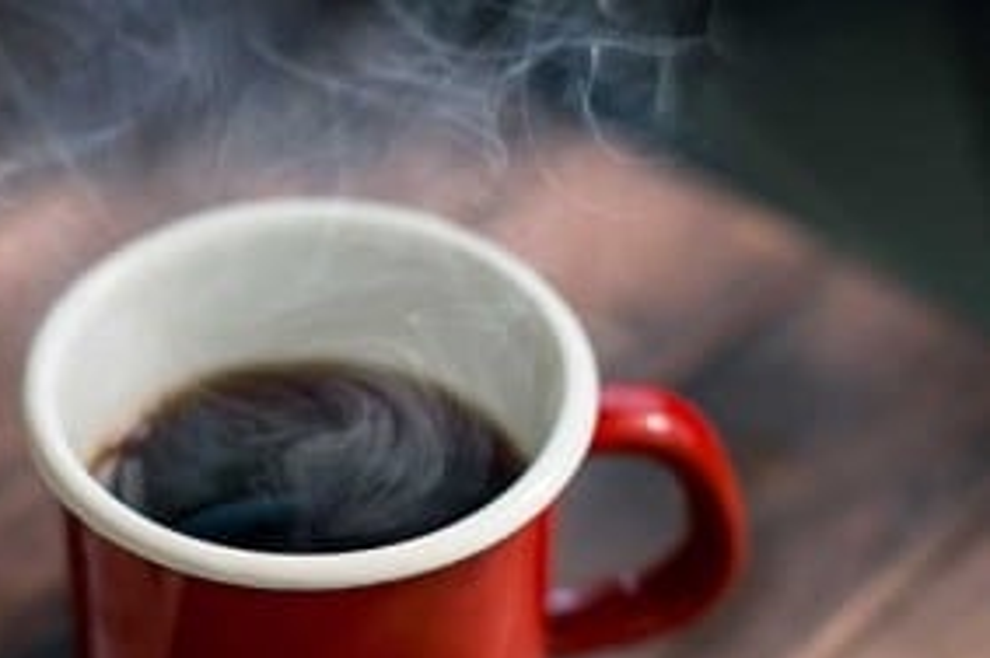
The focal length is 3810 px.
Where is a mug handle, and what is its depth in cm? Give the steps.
Pixel: (687, 558)
Edge pixels: (627, 642), (690, 404)
Apparent size = sqrt((690 - 627)^2 + (642 - 404)^2) = 246 px
True size: about 3.9 cm
Depth = focal length * true size / apparent size = 3810 * 3.9 / 246 = 60.4 cm
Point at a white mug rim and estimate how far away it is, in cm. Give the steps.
Pixel: (313, 565)
Edge pixels: (26, 418), (592, 418)
Apparent size = 592 - 26 = 566 px
True size: about 8.3 cm
Depth = focal length * true size / apparent size = 3810 * 8.3 / 566 = 55.9 cm
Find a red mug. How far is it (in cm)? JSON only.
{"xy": [355, 635], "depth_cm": 56.1}
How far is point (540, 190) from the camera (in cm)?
70.8
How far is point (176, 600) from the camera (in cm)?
56.4
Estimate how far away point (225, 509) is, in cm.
58.5
